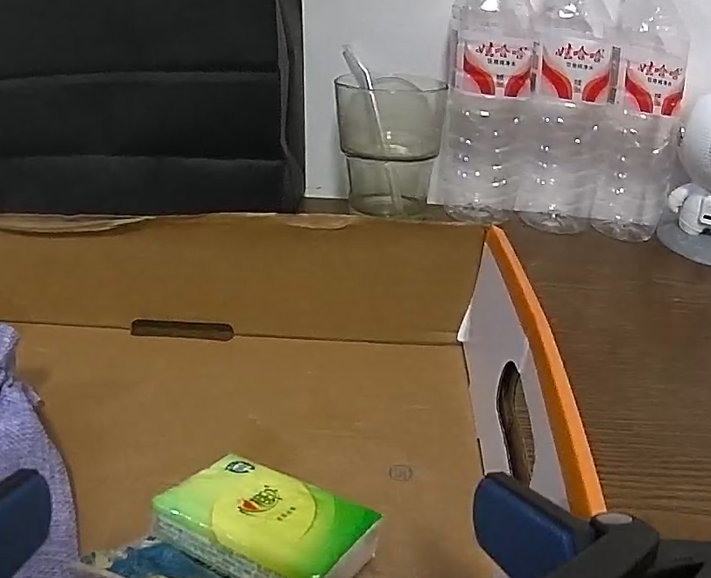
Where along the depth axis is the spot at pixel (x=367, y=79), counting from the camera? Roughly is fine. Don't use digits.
Five hundred eleven millimetres
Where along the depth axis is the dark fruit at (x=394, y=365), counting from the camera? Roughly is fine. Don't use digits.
Can't see any dark fruit
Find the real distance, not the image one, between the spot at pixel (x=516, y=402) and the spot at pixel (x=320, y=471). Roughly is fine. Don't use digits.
Eighty-six millimetres
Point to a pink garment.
Not in view
